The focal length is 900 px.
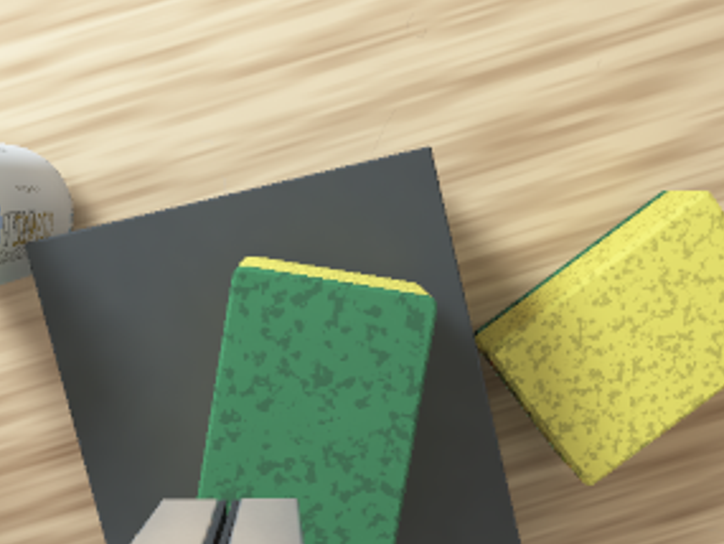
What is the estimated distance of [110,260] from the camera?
27.3 centimetres

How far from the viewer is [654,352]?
0.336 metres

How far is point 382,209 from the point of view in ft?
0.906

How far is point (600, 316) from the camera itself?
33.3 cm

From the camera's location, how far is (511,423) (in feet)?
1.231

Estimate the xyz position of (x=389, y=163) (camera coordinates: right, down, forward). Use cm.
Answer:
(0.8, -3.3, 27.5)

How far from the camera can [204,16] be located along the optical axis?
35.3 cm

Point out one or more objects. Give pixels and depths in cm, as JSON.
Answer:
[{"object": "sponge", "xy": [321, 405], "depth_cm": 24.2}, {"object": "box", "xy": [163, 352], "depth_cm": 27.7}]

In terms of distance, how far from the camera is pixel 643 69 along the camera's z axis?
365 mm

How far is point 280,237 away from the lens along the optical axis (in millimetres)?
275

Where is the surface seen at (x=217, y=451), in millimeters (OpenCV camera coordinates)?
(-39, 48, 241)

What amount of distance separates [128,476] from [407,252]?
0.112 metres
